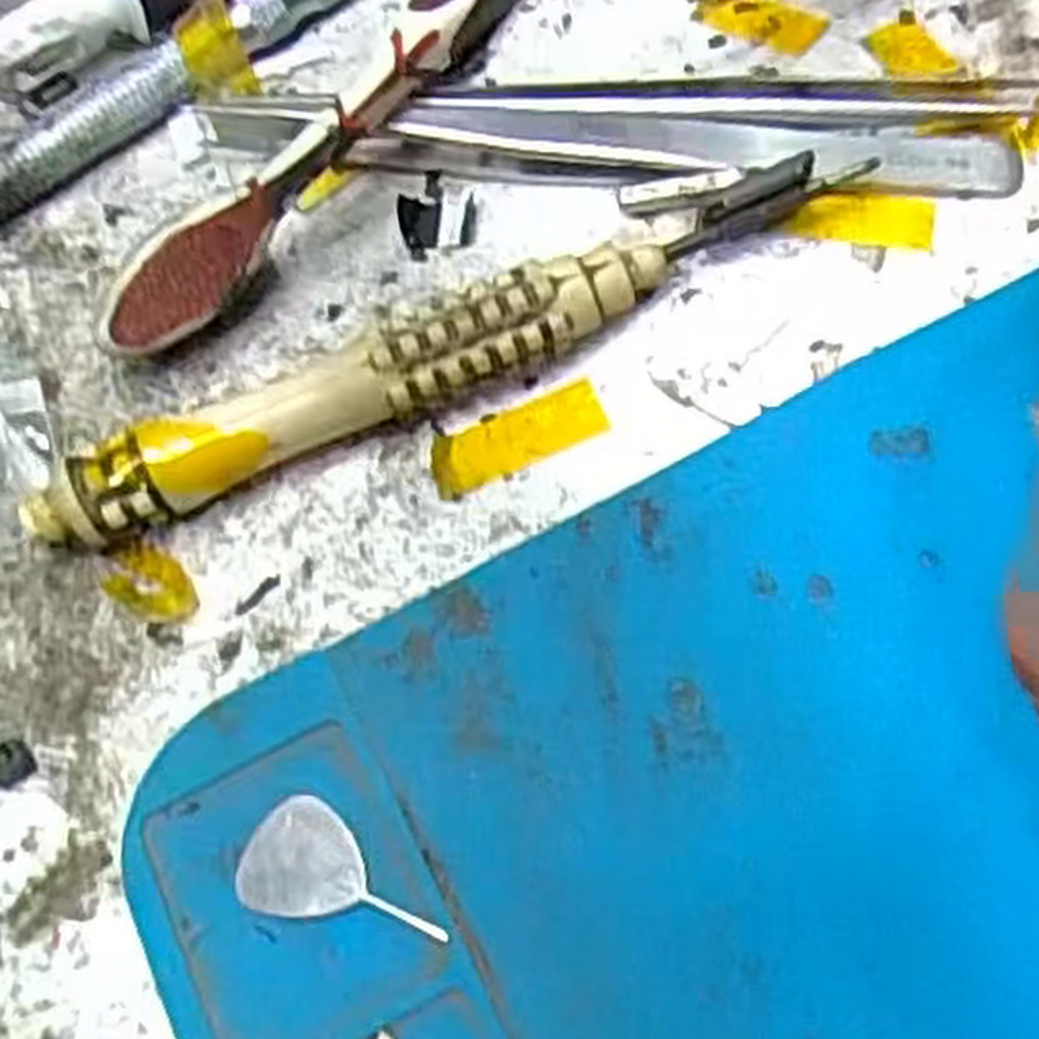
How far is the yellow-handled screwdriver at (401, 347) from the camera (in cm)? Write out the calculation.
Edge pixels: (24, 530), (868, 175)
Actual span across the view ≈ 13.0 cm
Apparent span = √((868 − 24)² + (530 − 175)²) = 916 px
Focal length ≈ 1230 px
Distance from the camera = focal length × actual span ÷ apparent span = 1230 × 13.0 ÷ 916 = 17.5 cm
